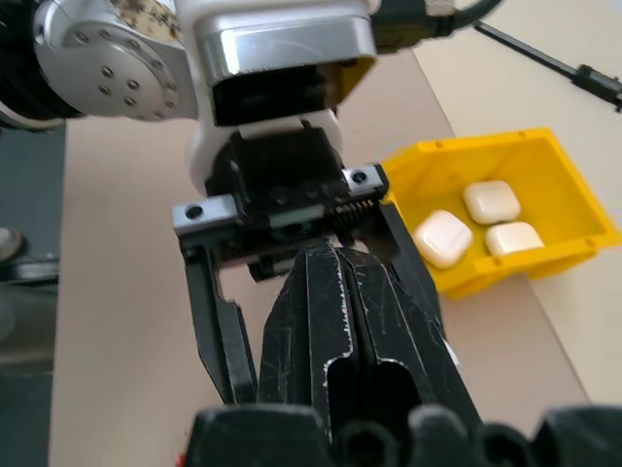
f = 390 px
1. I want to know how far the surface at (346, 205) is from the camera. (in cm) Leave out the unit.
14.3
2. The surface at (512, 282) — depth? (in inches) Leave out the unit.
13.6
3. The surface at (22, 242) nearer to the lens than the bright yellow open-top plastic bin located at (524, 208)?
no
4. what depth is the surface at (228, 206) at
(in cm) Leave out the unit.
13.0
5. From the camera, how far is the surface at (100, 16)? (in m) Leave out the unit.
0.158
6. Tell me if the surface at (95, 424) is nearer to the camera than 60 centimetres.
yes
